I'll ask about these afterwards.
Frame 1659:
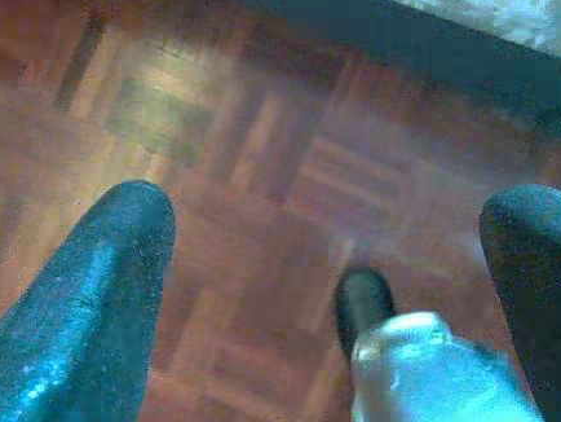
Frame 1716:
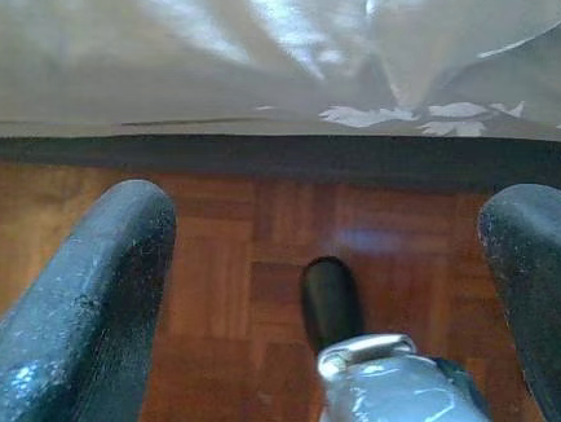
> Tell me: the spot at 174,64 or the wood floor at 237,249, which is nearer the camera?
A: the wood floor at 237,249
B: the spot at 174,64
B
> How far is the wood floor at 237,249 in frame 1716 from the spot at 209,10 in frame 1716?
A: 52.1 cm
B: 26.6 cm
A
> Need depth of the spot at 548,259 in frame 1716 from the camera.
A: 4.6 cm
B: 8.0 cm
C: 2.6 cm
B
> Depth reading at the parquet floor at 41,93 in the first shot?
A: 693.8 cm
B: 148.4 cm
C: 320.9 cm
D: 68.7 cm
D
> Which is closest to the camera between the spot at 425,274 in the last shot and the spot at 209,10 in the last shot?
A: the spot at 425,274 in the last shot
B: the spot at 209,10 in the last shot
B
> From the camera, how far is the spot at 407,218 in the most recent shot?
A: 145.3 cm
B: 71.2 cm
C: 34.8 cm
B
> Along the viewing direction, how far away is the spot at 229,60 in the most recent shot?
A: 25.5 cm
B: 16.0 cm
A
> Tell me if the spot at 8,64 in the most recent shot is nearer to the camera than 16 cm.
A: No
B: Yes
A
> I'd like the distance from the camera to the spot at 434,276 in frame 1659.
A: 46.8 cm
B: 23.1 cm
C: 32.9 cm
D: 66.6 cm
D
